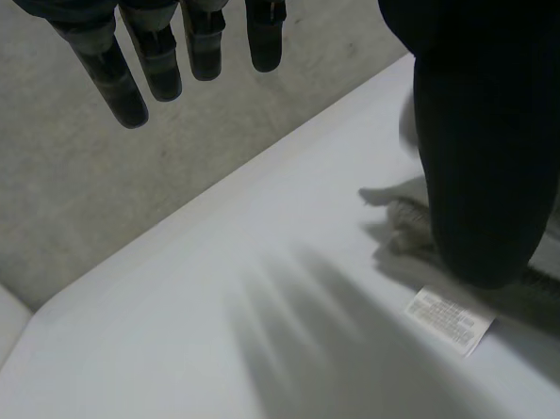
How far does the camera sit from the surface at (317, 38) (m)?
0.708 m

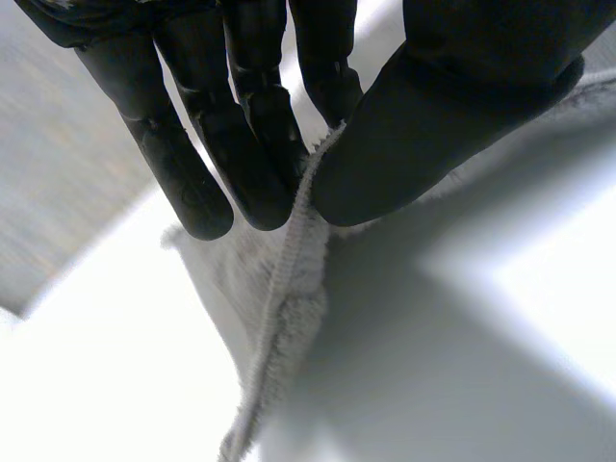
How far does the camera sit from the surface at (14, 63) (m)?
0.508 m

